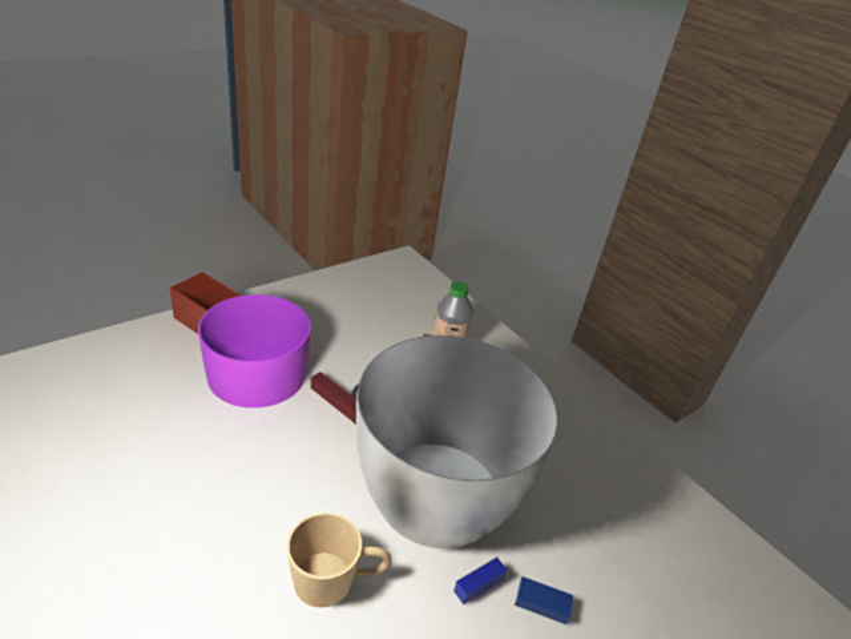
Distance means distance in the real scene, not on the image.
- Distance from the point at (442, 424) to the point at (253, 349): 34.5cm
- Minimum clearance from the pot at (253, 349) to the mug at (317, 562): 24.8cm
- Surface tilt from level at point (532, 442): 81°
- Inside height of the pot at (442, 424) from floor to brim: 17.6cm
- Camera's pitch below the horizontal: 37°
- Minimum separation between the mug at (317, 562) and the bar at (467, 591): 8.0cm
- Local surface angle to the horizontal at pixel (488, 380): 85°
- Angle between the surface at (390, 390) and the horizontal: 82°
